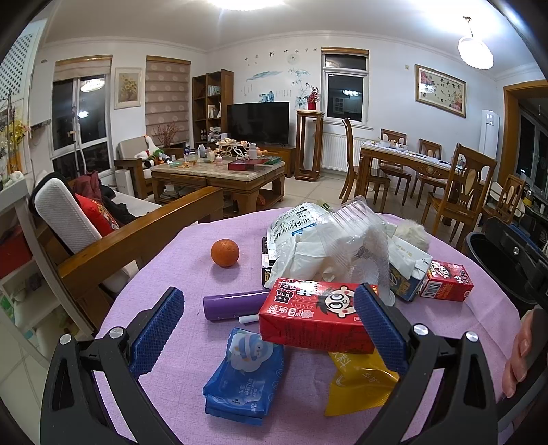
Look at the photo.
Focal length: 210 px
Operator: Which has the larger depth value, point (x=134, y=240) or the blue wipes pack at (x=244, y=372)?
Robot: point (x=134, y=240)
Operator: Which has the larger depth value, the red drink carton at (x=308, y=317) or the purple tube at (x=233, y=306)?
Robot: purple tube
Operator: Which has the larger depth value, the orange at (x=224, y=253) or the lilac cloth at (x=177, y=346)?
Robot: orange
Operator: Which has the larger depth value, point (x=216, y=176) or point (x=411, y=121)?
Robot: point (x=411, y=121)
